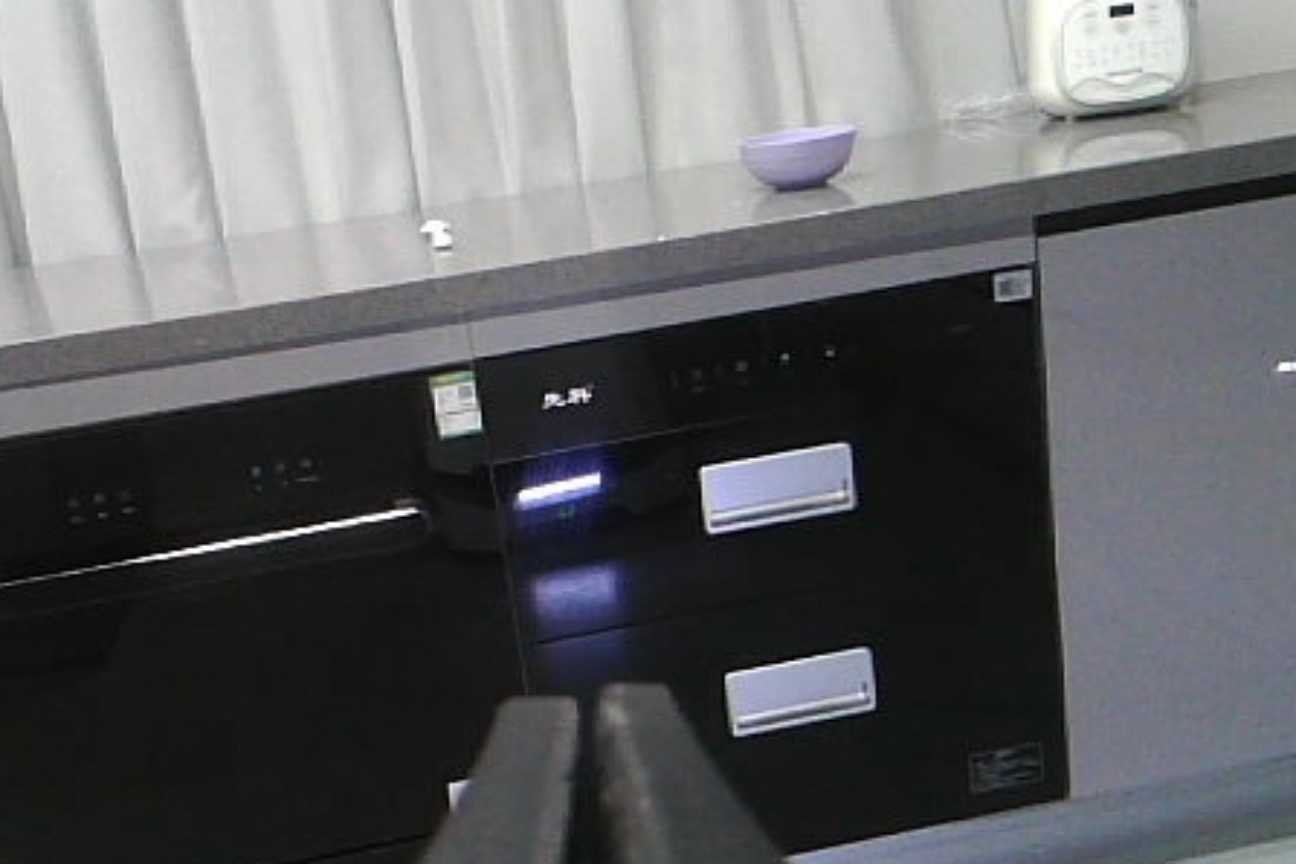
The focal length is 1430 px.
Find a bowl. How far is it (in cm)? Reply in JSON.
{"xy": [804, 155], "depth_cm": 155.5}
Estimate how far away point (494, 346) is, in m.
1.404
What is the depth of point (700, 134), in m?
2.015
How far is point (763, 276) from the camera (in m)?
1.427
